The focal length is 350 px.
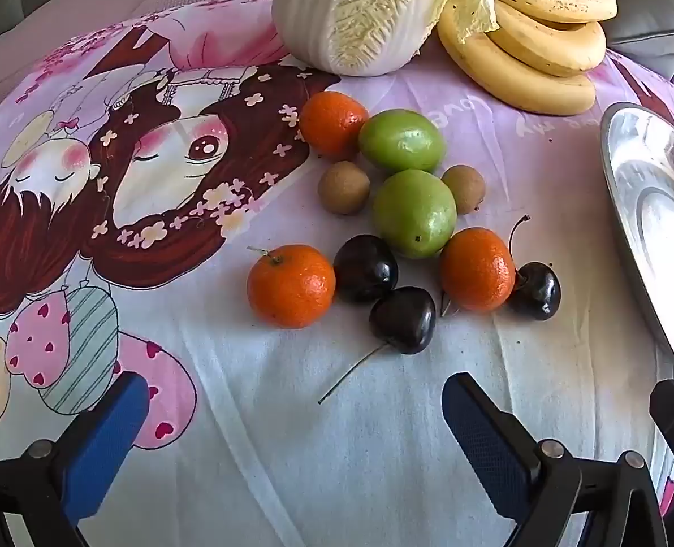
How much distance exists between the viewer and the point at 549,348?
146 millimetres

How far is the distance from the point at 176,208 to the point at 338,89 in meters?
0.137

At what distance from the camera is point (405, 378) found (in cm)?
14.3

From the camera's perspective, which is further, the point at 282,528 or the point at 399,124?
the point at 399,124

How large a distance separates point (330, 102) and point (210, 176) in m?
0.081

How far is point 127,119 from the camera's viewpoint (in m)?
0.202

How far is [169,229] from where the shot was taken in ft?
0.571

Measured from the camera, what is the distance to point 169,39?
26.1 cm

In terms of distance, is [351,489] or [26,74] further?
[26,74]

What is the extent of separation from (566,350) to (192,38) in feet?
1.255

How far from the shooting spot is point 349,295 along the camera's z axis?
0.152 m

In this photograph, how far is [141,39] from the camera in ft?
0.877

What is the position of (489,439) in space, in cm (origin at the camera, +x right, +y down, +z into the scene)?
(4.3, 4.4, 8.0)

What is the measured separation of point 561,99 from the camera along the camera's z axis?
0.205m

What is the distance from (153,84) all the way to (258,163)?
0.431 feet

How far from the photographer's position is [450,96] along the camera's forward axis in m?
0.210

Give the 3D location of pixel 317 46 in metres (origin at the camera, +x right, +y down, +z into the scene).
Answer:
(-0.008, -0.146, 0.188)

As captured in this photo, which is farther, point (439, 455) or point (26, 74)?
point (26, 74)

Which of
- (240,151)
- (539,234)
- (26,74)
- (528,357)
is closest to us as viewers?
(528,357)

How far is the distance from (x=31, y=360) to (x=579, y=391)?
0.300 metres

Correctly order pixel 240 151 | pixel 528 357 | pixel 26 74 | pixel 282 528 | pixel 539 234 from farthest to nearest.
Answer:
1. pixel 26 74
2. pixel 240 151
3. pixel 539 234
4. pixel 528 357
5. pixel 282 528

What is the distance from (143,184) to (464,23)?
0.718 feet

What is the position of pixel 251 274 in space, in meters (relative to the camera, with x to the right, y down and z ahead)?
(-0.035, 0.000, 0.141)
